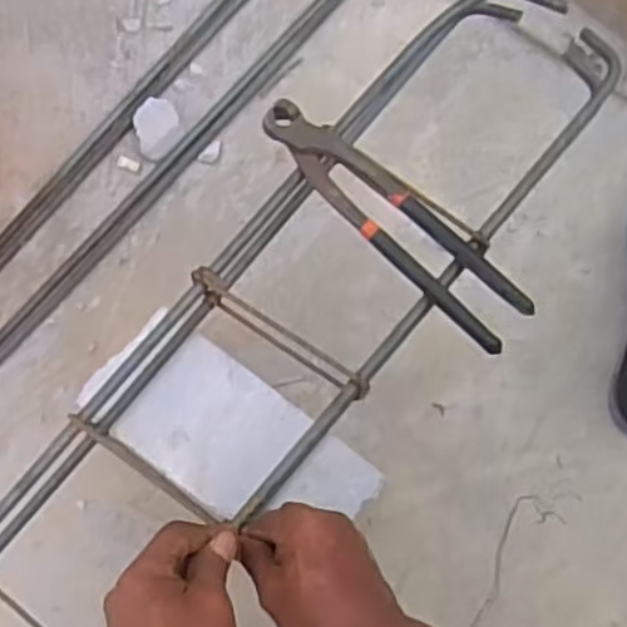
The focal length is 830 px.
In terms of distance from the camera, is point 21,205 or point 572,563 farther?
point 21,205

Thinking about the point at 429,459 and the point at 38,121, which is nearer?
the point at 429,459

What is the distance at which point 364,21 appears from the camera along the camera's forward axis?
864 millimetres

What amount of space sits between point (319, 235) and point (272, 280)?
6.3 cm

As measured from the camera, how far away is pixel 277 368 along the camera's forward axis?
79.2cm

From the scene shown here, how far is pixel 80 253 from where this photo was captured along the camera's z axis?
83.1 centimetres

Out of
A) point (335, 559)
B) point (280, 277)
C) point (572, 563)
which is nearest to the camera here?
point (335, 559)

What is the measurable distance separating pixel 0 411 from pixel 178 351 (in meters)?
0.269

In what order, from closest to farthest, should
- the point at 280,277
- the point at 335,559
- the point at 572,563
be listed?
the point at 335,559, the point at 572,563, the point at 280,277

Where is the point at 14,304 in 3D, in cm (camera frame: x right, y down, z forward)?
(-29.7, -0.9, 82.9)

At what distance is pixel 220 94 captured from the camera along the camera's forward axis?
0.846m

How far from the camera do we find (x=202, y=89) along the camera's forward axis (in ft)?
2.790

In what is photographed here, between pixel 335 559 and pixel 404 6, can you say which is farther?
pixel 404 6

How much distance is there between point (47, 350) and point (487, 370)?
0.425 m

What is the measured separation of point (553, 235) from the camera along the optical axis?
803 millimetres

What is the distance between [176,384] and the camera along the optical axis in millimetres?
641

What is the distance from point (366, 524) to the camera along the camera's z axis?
76.0 centimetres

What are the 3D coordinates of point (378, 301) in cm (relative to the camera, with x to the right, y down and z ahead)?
(6.2, -1.1, 79.6)

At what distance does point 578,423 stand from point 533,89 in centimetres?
32.7

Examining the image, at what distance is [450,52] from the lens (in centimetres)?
83.7

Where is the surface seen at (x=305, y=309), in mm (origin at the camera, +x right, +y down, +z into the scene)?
(-8, -4, 804)

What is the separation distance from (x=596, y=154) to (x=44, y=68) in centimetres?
56.1

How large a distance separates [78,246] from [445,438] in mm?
406
